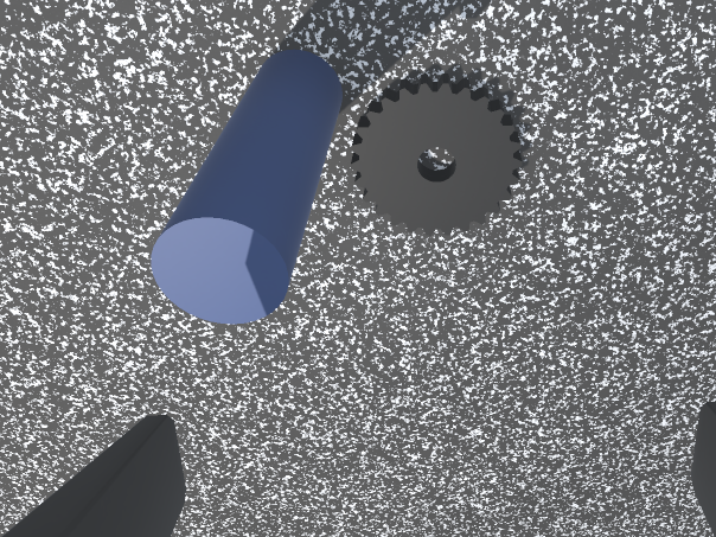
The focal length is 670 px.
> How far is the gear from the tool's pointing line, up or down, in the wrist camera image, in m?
0.04 m up
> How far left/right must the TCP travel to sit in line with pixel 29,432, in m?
0.16 m to the left
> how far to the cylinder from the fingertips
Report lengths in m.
0.05 m
